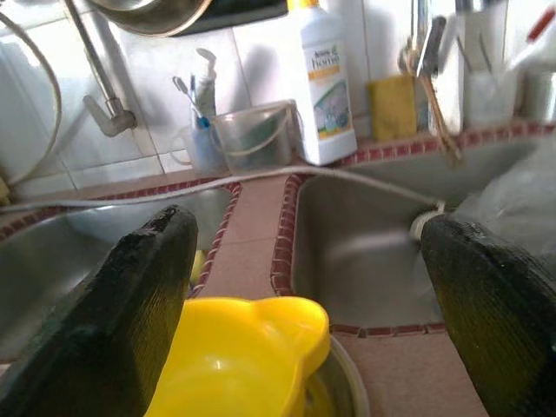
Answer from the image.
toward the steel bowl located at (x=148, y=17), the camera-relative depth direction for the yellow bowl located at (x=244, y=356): farther
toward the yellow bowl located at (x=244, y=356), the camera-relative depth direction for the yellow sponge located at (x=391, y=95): closer
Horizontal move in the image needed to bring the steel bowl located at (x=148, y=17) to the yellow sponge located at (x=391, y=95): right.
